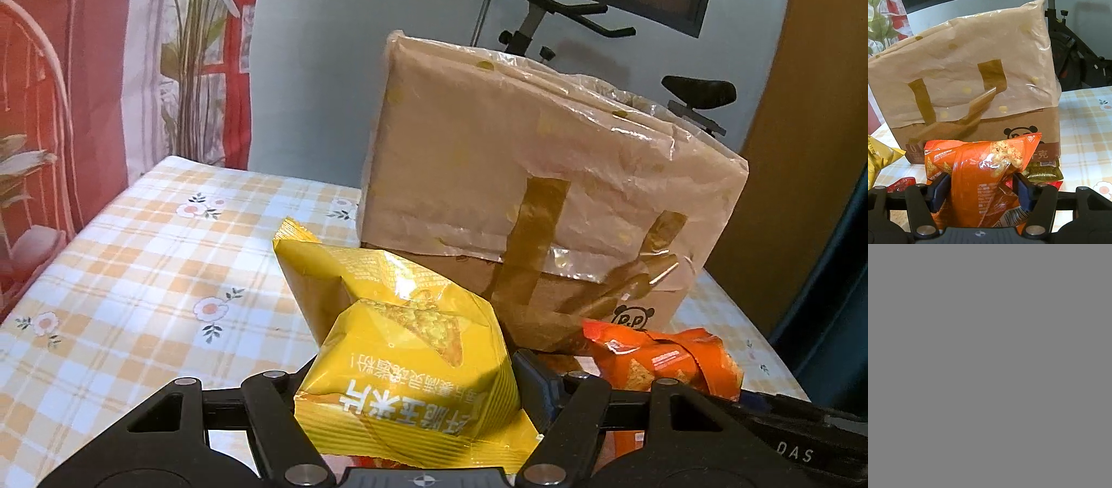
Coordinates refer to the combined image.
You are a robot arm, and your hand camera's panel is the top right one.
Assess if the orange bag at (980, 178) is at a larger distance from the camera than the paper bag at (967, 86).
No.
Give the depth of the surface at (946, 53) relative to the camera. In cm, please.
Roughly 20.8 cm.
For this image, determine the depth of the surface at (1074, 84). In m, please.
Roughly 1.252 m.
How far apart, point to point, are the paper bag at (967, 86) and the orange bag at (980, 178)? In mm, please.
Roughly 140 mm.
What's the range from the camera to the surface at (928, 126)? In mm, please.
Roughly 277 mm.
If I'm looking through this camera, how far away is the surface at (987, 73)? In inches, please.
Roughly 8.4 in.
